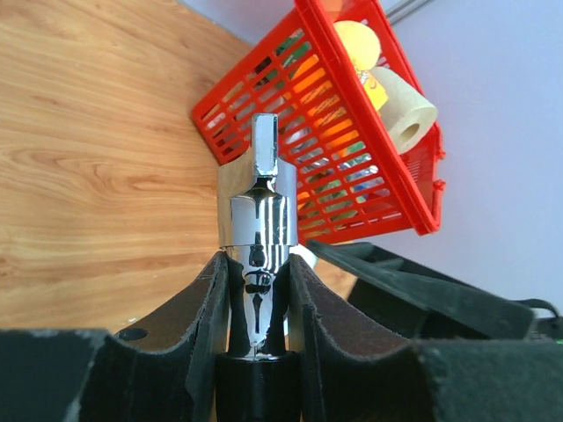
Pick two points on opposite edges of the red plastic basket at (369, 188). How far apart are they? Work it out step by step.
Physical size ≈ 27.7 cm
Edge pixels: (271, 31), (371, 234)
Size in the image = √((371 − 271)² + (234 − 31)²) = 226 px
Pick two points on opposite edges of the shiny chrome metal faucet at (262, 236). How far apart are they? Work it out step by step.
Physical size ≈ 2.7 cm
Edge pixels: (219, 237), (296, 236)
Size in the image = √((296 − 219)² + (237 − 236)²) = 77 px
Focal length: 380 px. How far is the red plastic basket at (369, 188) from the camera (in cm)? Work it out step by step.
Distance from the camera = focal length × physical size ÷ size in the image = 380 × 27.7 ÷ 226 = 46.6 cm
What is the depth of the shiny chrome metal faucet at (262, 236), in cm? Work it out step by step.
Distance from the camera = focal length × physical size ÷ size in the image = 380 × 2.7 ÷ 77 = 13.3 cm
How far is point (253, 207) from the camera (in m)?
0.125
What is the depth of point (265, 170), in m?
0.119
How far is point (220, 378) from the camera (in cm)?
11.2
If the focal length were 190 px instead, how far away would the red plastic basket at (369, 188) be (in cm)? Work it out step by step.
Distance from the camera = focal length × physical size ÷ size in the image = 190 × 27.7 ÷ 226 = 23.3 cm
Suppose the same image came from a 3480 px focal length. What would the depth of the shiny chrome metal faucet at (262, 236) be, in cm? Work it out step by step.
Distance from the camera = focal length × physical size ÷ size in the image = 3480 × 2.7 ÷ 77 = 122.0 cm
